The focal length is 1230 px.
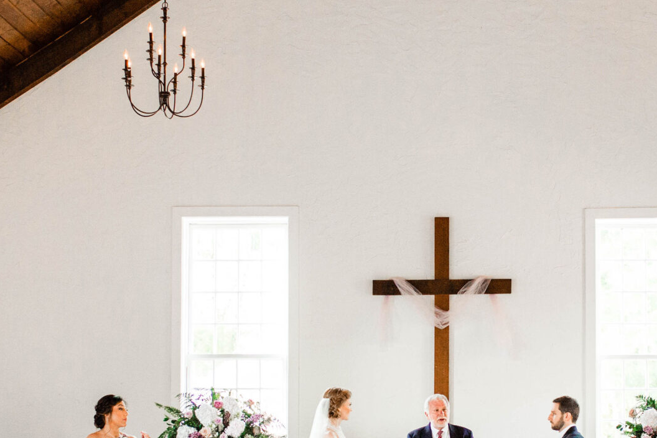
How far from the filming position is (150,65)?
7.78m

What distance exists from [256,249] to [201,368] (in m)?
0.97

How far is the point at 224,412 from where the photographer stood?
26.5 ft

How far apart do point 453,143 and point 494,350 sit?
1525 mm

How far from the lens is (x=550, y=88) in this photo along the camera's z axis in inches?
352

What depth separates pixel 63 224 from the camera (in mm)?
9164

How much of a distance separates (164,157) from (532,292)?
2.83m

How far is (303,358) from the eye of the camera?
8865mm

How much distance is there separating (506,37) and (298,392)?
298 centimetres

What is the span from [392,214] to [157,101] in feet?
6.15

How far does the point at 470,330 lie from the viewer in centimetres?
877

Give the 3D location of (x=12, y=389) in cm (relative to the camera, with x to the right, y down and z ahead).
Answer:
(-226, 124, 902)

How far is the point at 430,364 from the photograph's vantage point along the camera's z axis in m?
8.77

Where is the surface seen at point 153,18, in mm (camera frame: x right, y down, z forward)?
(-1251, -1435, 9293)

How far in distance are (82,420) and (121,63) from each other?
2581 millimetres

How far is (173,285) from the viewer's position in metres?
9.05

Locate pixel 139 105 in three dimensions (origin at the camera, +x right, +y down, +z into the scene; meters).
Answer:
(-1.36, -0.81, 9.29)

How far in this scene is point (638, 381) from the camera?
8707 millimetres
